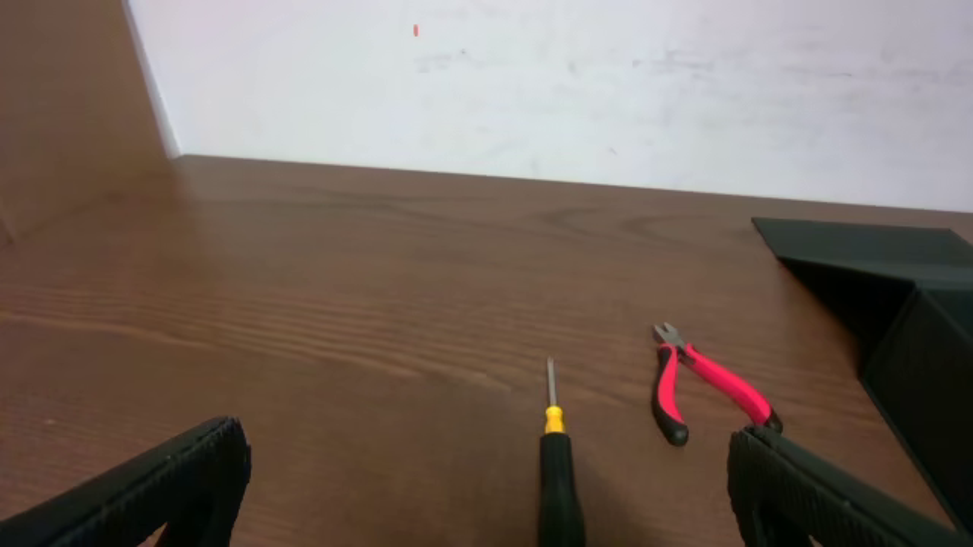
Q1. If pixels are streamed from the bottom row upward, does the screwdriver at (x=563, y=523) arrive after the pliers at (x=677, y=351)?
A. yes B. no
A1. B. no

Q2. Would pulling the pliers at (x=677, y=351) to the left bring it closer to the centre of the photo?
A. yes B. no
A2. A. yes

Q3. For a grab at the centre of this view, which way should the robot correct to get the pliers at (x=677, y=351), left or right?
A. left B. right
A3. B. right

Q4. A robot reported the pliers at (x=677, y=351) as the more distant object compared with the screwdriver at (x=563, y=523). Was that report accurate?
A. no B. yes
A4. B. yes

